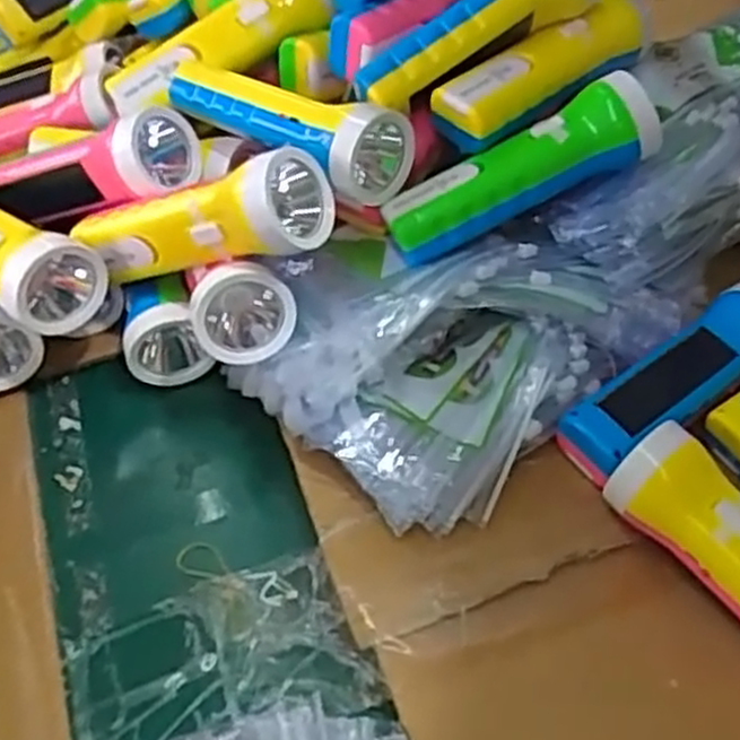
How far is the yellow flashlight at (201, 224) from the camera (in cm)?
48.0
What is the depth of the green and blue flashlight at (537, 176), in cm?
49.1
